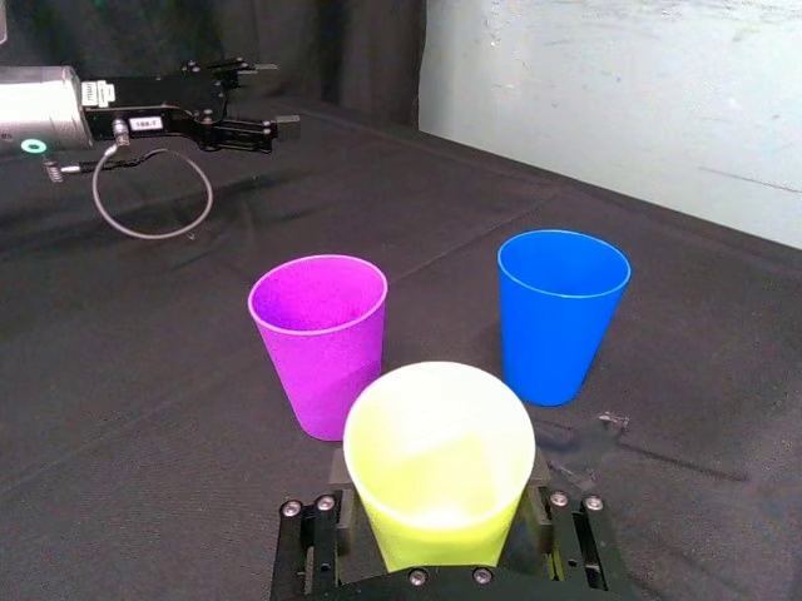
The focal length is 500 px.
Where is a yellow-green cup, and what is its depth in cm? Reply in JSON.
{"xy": [439, 441], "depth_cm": 18.2}
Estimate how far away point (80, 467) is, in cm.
25.0
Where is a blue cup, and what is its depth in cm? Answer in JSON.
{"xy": [564, 281], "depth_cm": 28.3}
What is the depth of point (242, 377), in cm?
30.1
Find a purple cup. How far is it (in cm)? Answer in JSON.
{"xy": [316, 307], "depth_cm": 26.4}
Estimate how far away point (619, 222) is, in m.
0.448
